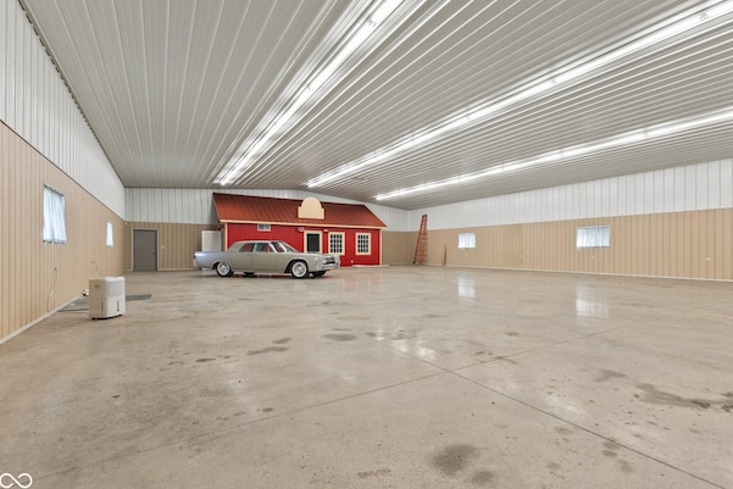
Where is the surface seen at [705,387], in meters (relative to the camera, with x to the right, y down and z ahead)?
(2.71, 1.14, 2.78)

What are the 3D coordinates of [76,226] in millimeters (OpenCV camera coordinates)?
(-6161, -386, 7612)

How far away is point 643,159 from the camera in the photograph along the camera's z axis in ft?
39.8

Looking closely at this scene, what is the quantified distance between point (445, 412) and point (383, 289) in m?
7.28

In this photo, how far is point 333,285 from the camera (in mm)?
10516

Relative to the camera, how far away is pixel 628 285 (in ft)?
34.9

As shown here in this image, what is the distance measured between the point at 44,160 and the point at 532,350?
7595 mm

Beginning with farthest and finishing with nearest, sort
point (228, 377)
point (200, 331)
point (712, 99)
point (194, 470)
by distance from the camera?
point (712, 99) → point (200, 331) → point (228, 377) → point (194, 470)

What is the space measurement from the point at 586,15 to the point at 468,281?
8558 millimetres

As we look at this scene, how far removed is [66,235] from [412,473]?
7.91m

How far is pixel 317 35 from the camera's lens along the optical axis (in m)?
5.69

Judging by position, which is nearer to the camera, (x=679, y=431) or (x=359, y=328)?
(x=679, y=431)

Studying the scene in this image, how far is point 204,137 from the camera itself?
1077cm

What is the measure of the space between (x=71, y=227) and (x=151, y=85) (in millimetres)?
3293

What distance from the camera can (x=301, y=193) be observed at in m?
20.7

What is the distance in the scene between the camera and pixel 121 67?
6598 mm

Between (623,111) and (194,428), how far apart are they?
1042cm

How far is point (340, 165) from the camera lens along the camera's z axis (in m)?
14.4

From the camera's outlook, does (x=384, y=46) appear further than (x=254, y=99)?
No

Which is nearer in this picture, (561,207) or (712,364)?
(712,364)

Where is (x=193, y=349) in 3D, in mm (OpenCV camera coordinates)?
(-1896, 1150, 3897)

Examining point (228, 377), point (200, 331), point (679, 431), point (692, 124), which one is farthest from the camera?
point (692, 124)

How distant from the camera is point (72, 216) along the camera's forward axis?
7345mm
